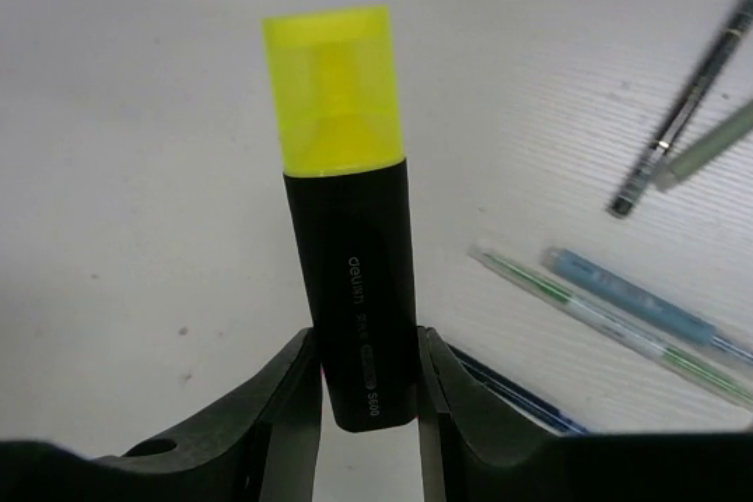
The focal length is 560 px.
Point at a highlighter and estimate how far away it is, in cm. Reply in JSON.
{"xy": [329, 60], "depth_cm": 10.9}
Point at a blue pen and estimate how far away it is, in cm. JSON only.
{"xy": [573, 267], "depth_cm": 26.2}
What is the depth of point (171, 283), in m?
0.323
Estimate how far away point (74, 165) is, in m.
0.339
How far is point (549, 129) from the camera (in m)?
0.271
